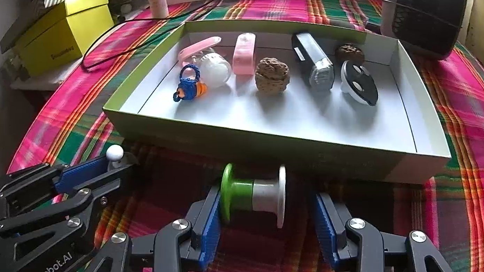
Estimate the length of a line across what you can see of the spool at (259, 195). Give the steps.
Real size ≈ 3.1 cm
Edges: (220, 194), (285, 197)
Apparent size = √((285 − 220)² + (197 − 194)²) = 65 px
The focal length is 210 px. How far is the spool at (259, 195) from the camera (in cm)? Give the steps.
Distance from the camera = focal length × real size ÷ apparent size = 210 × 3.1 ÷ 65 = 10.0 cm
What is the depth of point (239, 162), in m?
0.137
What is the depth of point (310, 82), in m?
0.169
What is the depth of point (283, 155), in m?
0.119
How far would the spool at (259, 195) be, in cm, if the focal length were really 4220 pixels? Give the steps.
Distance from the camera = focal length × real size ÷ apparent size = 4220 × 3.1 ÷ 65 = 201.3 cm
